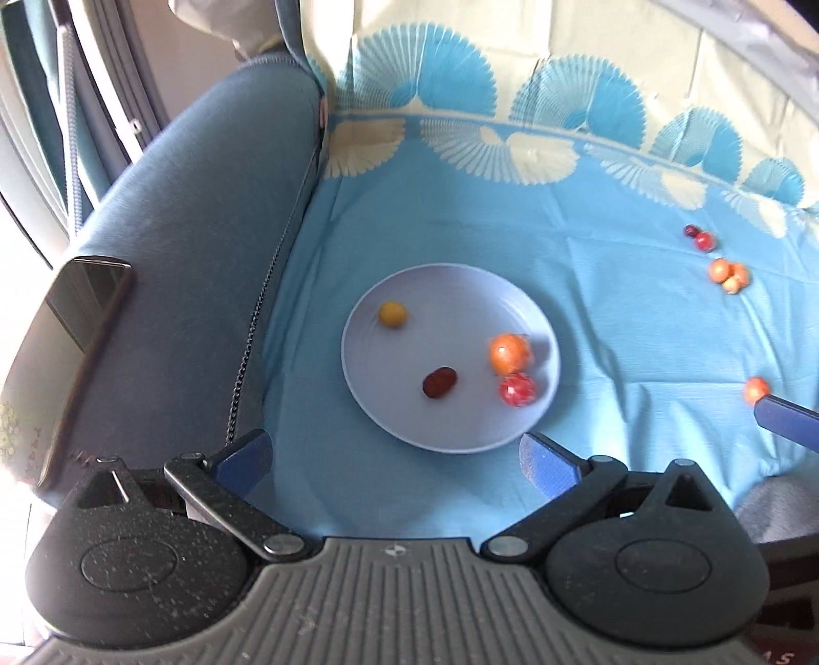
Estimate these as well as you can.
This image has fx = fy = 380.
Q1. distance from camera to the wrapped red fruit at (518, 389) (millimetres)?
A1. The depth is 307 millimetres.

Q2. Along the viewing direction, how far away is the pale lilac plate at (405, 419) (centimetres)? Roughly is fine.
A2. Estimated at 31 centimetres.

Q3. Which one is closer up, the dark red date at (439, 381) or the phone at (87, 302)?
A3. The nearer one is the phone.

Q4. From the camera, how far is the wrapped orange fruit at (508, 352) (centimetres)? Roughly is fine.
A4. It's about 32 centimetres away.

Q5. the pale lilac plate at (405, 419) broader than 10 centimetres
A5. Yes

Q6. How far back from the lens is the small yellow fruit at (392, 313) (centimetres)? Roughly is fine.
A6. I'd estimate 35 centimetres.

